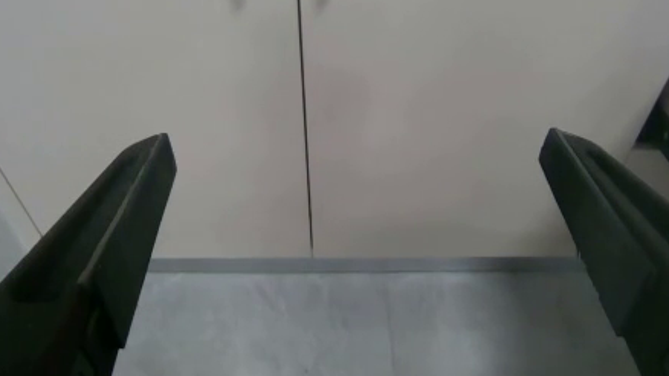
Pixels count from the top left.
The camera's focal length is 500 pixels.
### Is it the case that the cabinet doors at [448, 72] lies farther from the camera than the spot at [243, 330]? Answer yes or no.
no

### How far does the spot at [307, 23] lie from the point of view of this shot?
0.516 metres

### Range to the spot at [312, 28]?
0.519 metres

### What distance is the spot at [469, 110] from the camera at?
0.600 metres

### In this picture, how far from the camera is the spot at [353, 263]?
0.925 metres

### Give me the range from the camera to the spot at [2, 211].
0.703 metres

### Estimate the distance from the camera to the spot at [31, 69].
0.542 metres

